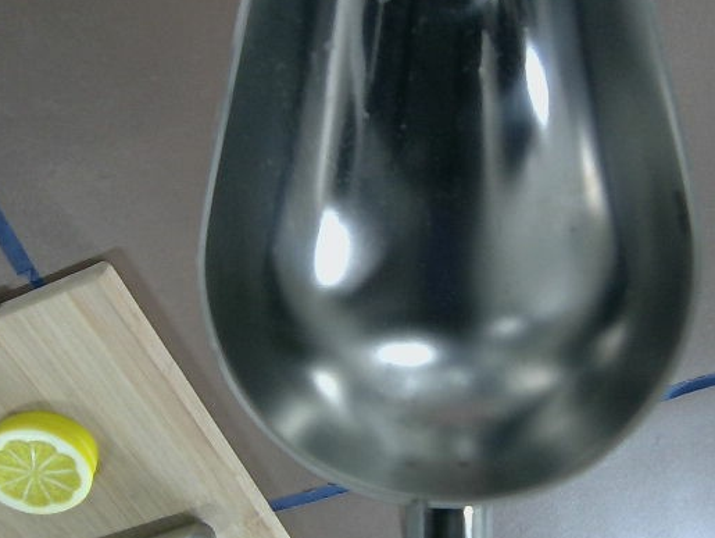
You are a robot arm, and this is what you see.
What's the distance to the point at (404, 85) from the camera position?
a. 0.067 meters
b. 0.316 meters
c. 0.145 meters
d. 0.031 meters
c
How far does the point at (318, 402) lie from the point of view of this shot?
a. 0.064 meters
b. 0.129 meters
b
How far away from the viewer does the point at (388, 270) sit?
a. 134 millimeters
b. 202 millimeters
a
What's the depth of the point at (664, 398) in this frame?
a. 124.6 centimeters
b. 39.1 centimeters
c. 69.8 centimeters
b
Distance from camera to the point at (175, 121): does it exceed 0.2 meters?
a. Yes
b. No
a
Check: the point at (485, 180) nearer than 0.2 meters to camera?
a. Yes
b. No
a
